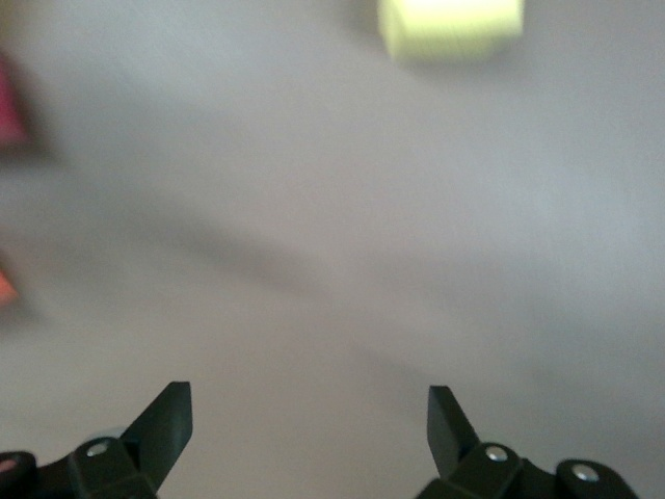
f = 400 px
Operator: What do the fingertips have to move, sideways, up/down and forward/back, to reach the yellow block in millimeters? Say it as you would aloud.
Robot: right by fifty-four millimetres, then up by one hundred seventy-five millimetres, then forward by fifty-nine millimetres
